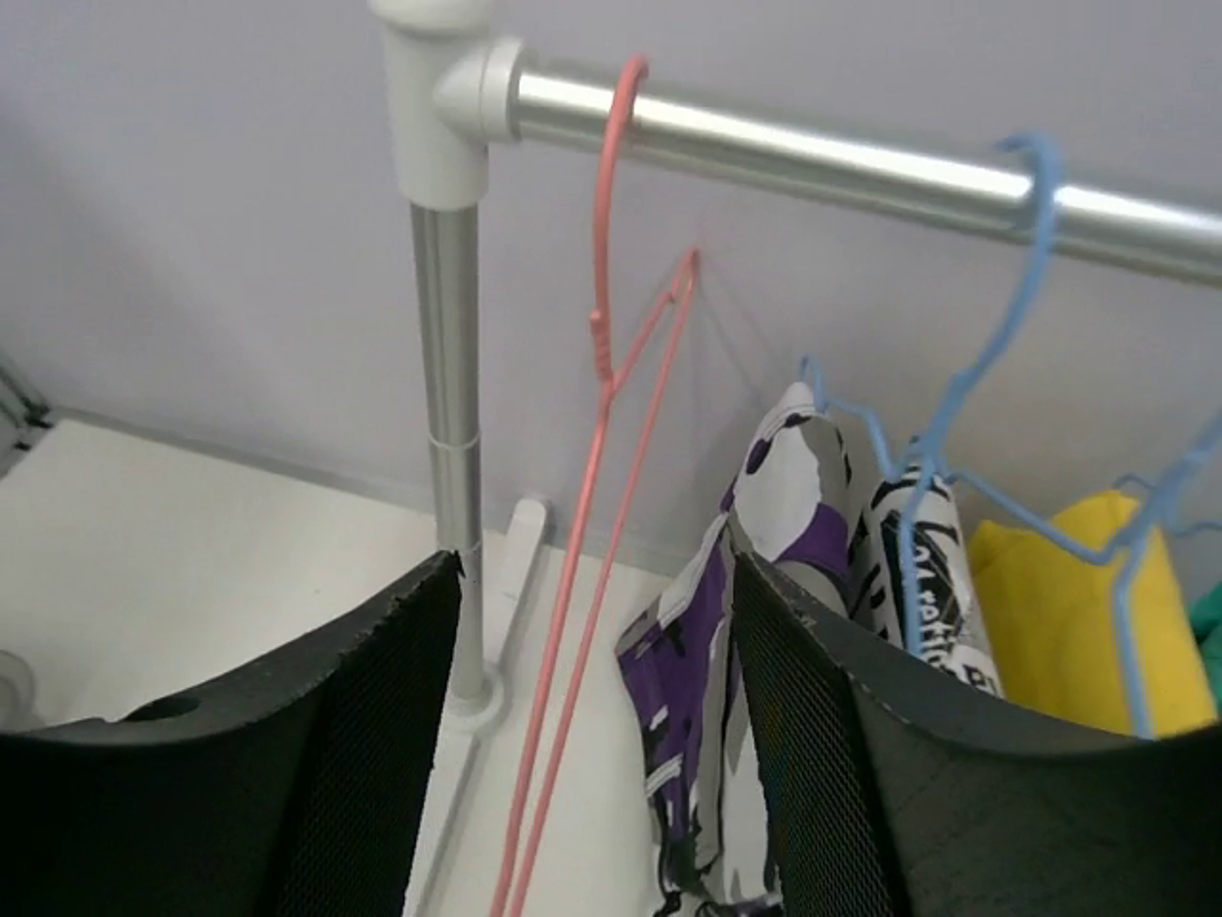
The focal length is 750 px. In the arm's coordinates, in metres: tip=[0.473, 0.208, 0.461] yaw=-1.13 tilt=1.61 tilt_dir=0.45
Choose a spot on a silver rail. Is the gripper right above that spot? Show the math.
Silver rail: pixel (821, 163)
Going straight down, the gripper lands: below the picture
Gap right in the picture ≈ 0.053 m
Gap up in the picture ≈ 0.086 m
Picture right, in the arm's axes = (cos(yaw), sin(yaw)) = (cos(-1.13), sin(-1.13)) = (0.427, -0.904)
Picture up, in the arm's axes = (-sin(yaw), cos(yaw)) = (0.904, 0.427)
Move = gap right × picture right + gap up × picture up = 0.053 × (0.427, -0.904) + 0.086 × (0.904, 0.427) = (0.100, -0.011) m
Goal = tip + move = (0.473, 0.208) + (0.100, -0.011) = (0.573, 0.197) m
Length of the move = √(0.100² + (-0.011)²) = 0.101 m
Lined up (within 0.02 m)? 0.101 ≥ 0.02, so no
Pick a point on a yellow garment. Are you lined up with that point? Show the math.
Yellow garment: pixel (1060, 612)
Going straight down, the gripper lands: below the picture
Gap right in the picture ≈ 0.255 m
Gap up in the picture ≈ 0.124 m
Picture right, in the arm's axes = (cos(yaw), sin(yaw)) = (cos(-1.13), sin(-1.13)) = (0.427, -0.904)
Picture up, in the arm's axes = (-sin(yaw), cos(yaw)) = (0.904, 0.427)
Move = gap right × picture right + gap up × picture up = 0.255 × (0.427, -0.904) + 0.124 × (0.904, 0.427) = (0.221, -0.178) m
Goal = tip + move = (0.473, 0.208) + (0.221, -0.178) = (0.694, 0.030) m
Length of the move = √(0.221² + (-0.178)²) = 0.284 m
Lined up (within 0.02 m)? 0.284 ≥ 0.02, so no
